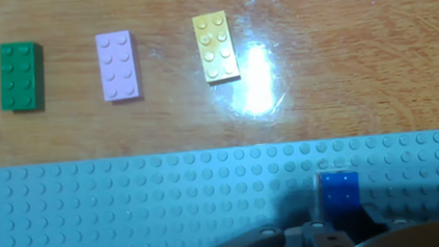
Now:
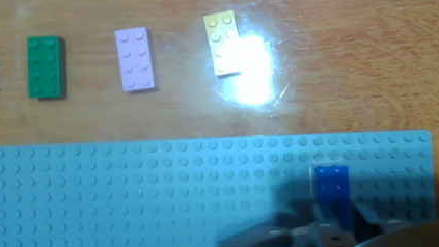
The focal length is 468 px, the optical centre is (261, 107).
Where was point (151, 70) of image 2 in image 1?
[134, 77]
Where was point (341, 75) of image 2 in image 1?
[345, 79]
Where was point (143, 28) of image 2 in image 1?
[126, 32]
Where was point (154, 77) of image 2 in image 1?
[138, 85]
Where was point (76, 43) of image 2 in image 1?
[54, 49]
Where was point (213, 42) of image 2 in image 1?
[202, 45]
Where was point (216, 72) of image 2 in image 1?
[207, 78]
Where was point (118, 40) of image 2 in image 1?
[99, 46]
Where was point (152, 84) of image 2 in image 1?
[136, 93]
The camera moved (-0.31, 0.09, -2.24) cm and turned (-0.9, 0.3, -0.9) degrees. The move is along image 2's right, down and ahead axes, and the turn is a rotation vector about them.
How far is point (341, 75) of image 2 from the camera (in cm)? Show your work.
In image 1: (345, 79)
Lens distortion: small
With the camera's turn undone = (345, 79) rotated by (0.9, -0.3, 0.9) degrees = (343, 73)
Shift in x = 343 - 341 = 2 px, too small to triangulate
Depth ~ 25.3 cm
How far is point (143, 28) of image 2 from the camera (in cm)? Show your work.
In image 1: (126, 32)
Lens distortion: small
With the camera's turn undone = (126, 32) rotated by (0.9, -0.3, 0.9) degrees = (124, 22)
Shift in x = 124 - 143 = -19 px
Pixels from centre = 124 - 261 = -137 px
Depth = (focal length * move right - pixels from centre * move ahead) / shift = (468 * (-0.31) - (-137) * (-2.24)) / (-19) = (-145.08 - 306.88) / (-19) = -451.96 / (-19) = 23.8 cm
